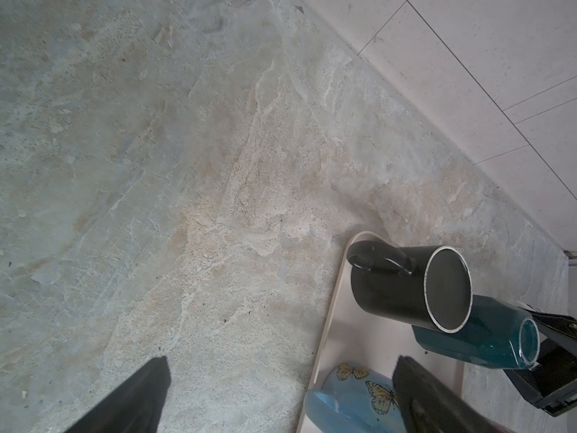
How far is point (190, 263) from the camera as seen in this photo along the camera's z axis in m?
0.227

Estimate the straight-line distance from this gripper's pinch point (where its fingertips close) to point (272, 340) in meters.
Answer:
0.175

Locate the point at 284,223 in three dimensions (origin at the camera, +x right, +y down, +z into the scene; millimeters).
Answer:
(-6, 9, 279)

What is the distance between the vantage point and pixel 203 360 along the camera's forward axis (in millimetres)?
219

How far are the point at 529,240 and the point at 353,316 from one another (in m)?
0.537

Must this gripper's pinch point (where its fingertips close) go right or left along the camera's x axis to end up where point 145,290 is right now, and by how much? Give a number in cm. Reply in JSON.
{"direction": "left", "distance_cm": 12.3}

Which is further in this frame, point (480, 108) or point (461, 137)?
point (461, 137)

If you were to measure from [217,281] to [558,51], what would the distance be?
496 millimetres

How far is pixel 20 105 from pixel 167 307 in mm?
189

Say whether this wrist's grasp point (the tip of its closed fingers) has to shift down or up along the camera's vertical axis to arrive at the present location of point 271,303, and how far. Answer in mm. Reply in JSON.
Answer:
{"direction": "down", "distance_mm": 33}

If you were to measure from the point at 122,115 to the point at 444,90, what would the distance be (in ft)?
1.522

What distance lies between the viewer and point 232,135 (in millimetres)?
266

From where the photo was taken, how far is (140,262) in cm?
20.8

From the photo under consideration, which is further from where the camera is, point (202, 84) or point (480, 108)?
point (480, 108)

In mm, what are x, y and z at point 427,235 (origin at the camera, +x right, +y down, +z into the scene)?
(225, 30, 396)

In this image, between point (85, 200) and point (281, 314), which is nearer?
point (85, 200)

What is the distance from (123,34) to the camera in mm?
231

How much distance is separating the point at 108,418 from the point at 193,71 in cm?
27.9

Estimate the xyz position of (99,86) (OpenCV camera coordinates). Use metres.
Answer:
(-0.167, -0.107, 0.216)

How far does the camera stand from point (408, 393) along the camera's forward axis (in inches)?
3.22

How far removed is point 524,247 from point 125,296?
0.745m

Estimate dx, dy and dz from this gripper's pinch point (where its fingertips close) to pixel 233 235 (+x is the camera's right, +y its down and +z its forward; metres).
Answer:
(-0.055, -0.037, 0.158)

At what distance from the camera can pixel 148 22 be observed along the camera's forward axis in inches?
9.58

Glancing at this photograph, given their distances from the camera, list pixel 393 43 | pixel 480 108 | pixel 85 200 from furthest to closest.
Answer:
pixel 480 108 > pixel 393 43 > pixel 85 200

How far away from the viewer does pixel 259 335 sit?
247 mm

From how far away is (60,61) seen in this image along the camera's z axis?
20.5 centimetres

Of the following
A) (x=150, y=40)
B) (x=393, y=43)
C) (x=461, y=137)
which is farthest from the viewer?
(x=461, y=137)
